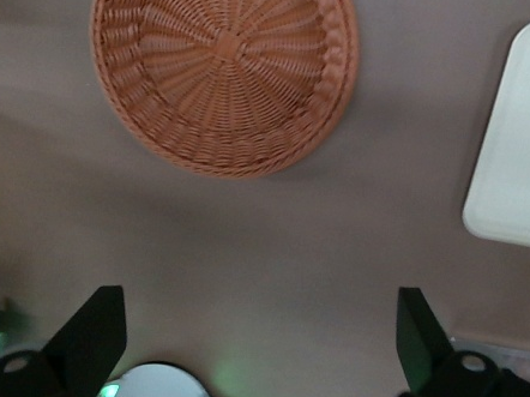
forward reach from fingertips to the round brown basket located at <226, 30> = 39.4 centimetres
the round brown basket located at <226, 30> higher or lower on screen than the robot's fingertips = Higher
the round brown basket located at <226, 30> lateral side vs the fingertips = Left
